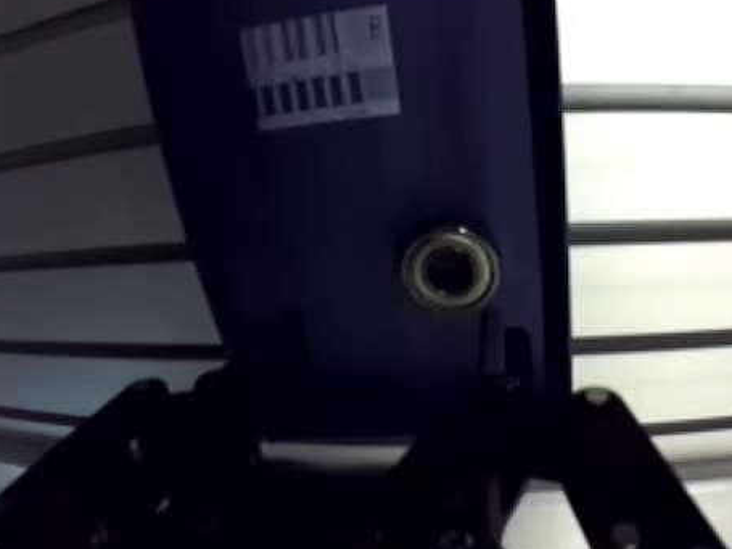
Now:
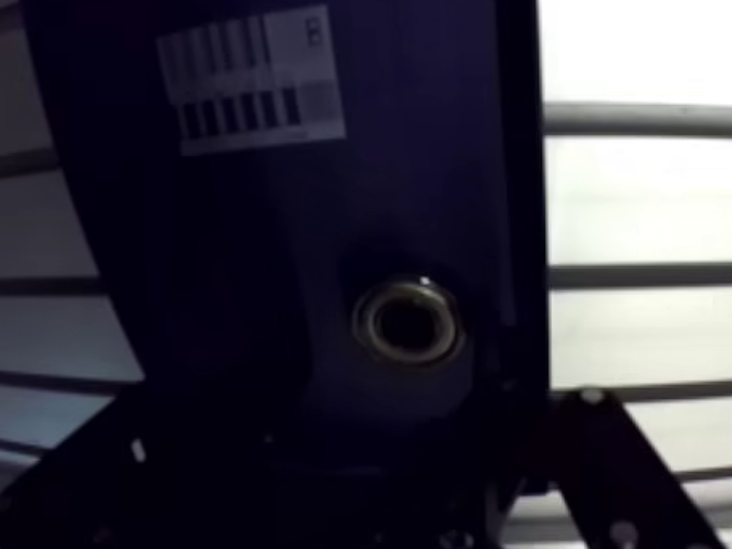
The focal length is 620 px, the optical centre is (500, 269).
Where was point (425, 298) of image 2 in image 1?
[464, 246]
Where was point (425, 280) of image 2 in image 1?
[463, 230]
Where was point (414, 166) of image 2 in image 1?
[457, 137]
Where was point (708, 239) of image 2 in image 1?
[703, 199]
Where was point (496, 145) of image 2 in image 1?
[524, 119]
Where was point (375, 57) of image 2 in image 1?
[426, 46]
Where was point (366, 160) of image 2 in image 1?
[417, 132]
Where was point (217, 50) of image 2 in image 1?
[293, 41]
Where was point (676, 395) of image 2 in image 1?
[682, 344]
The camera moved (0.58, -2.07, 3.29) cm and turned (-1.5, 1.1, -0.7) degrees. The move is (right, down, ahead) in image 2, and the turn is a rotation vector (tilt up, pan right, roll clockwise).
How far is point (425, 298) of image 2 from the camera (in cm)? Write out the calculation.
Same point in image 1: (464, 246)
Lens distortion: small
Corrected for the turn = (464, 246) rotated by (1.5, -1.1, 0.7) degrees = (452, 229)
Disparity in y = 229 − 298 = -69 px
Pixels from centre = 229 − 269 = -40 px
Depth = (focal length × move down − pixels from centre × move ahead) ÷ disparity = (620 × (-2.07) − (-40) × 3.29) ÷ (-69) = (-1283.4 − (-131.6)) ÷ (-69) = -1151.8 ÷ (-69) = 16.7 cm
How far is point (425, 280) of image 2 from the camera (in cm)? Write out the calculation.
Same point in image 1: (463, 230)
Lens distortion: small
Corrected for the turn = (463, 230) rotated by (1.5, -1.1, 0.7) degrees = (452, 213)
Disparity in y = 213 − 280 = -67 px
Pixels from centre = 213 − 269 = -56 px
Depth = (focal length × move down − pixels from centre × move ahead) ÷ disparity = (620 × (-2.07) − (-56) × 3.29) ÷ (-67) = (-1283.4 − (-184.24)) ÷ (-67) = -1099.16 ÷ (-67) = 16.4 cm
